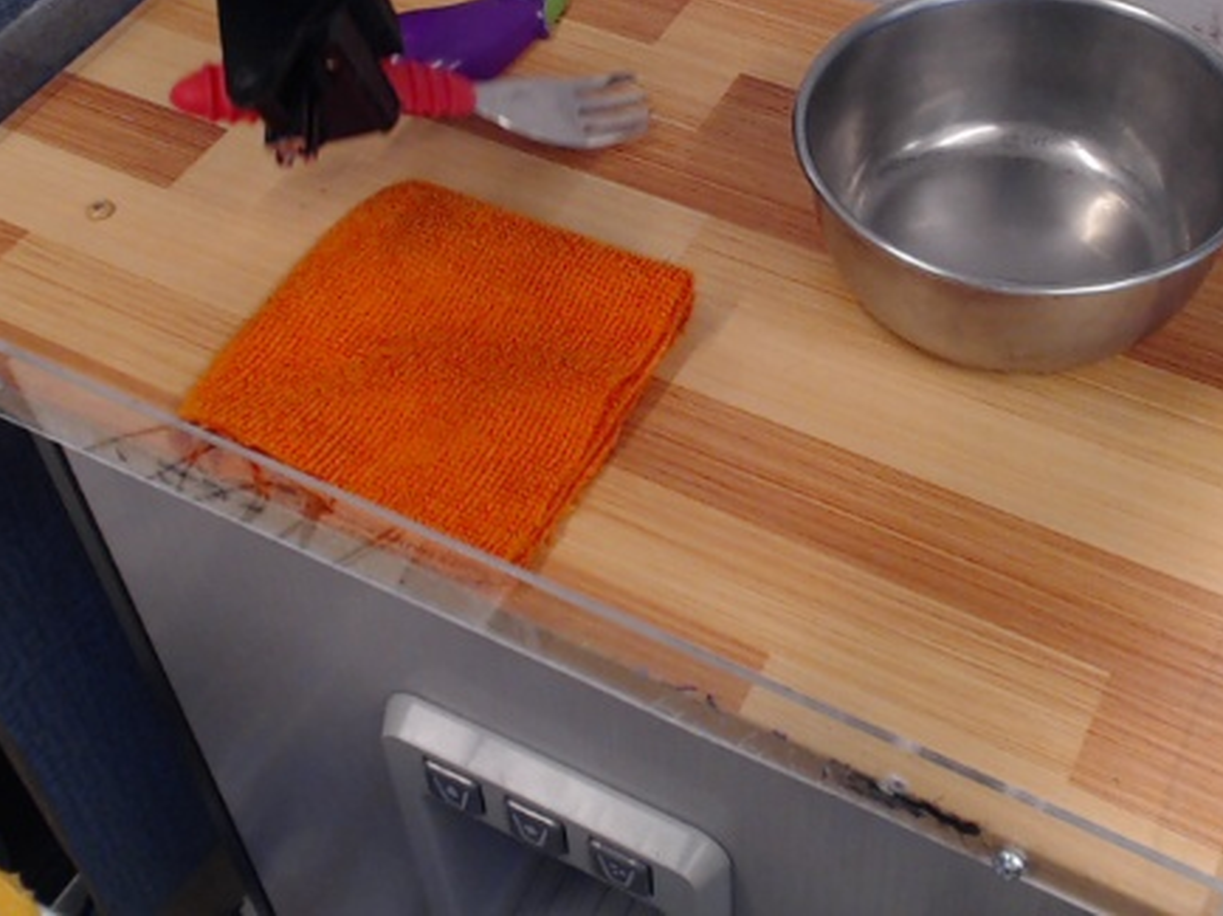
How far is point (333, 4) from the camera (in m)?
0.475
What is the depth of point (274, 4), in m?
0.417
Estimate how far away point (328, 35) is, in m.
0.429
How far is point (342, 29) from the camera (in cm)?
43.5
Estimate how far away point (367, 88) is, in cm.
44.6
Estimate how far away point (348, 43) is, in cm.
43.7
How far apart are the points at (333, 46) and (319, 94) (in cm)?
1.9
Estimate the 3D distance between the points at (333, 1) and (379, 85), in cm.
3.5
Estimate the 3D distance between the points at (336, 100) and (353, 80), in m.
0.022
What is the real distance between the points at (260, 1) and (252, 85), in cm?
2.6
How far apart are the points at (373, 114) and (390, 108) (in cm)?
0.8
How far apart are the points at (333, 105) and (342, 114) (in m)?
0.004
